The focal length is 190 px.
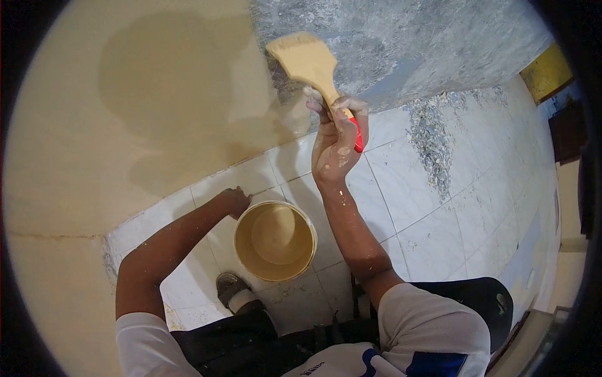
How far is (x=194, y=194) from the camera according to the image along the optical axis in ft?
1.99

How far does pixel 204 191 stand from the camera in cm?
60.9

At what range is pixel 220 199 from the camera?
16.52 inches

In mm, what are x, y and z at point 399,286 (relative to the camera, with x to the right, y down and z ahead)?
(164, 157, 255)

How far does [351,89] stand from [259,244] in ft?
1.63

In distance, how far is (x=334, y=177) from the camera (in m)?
0.25

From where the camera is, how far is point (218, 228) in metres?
0.59

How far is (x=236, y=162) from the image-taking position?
0.61 meters

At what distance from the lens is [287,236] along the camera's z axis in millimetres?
548

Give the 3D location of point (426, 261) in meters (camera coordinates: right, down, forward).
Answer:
(0.471, 0.262, 0.560)

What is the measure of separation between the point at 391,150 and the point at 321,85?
499mm

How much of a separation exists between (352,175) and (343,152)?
1.342ft

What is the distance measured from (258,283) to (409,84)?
0.81 m

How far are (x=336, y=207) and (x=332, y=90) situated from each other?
0.561 ft

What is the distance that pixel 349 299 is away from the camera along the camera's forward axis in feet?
1.77

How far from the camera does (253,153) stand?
60.5 centimetres

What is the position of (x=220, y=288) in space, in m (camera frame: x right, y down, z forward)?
(-0.261, 0.326, 0.545)
